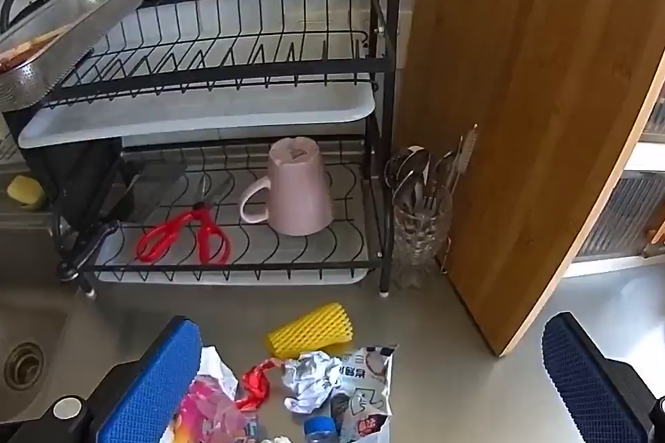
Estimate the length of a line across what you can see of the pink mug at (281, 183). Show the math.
Actual span ≈ 11.5 cm
Edges: (275, 143), (289, 235)
Apparent span = √((289 - 275)² + (235 - 143)²) = 93 px
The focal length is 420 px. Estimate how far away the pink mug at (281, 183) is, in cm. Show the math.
Distance = focal length · actual span / apparent span = 420 · 11.5 / 93 = 51.9 cm
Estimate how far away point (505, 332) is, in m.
0.430
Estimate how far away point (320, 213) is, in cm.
52.8
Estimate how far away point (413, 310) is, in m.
0.502
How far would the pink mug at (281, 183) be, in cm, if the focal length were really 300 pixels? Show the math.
Distance = focal length · actual span / apparent span = 300 · 11.5 / 93 = 37.1 cm
